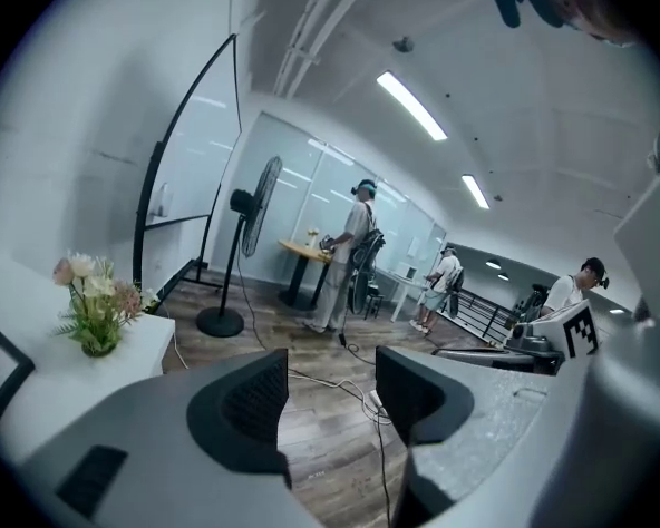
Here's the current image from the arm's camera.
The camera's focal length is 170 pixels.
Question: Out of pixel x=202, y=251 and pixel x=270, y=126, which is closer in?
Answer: Pixel x=202, y=251.

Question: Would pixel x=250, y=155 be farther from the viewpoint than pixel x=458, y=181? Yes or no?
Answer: No.

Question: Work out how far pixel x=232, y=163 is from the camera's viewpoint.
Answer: 1.98m.

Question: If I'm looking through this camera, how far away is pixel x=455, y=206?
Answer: 4.38m.

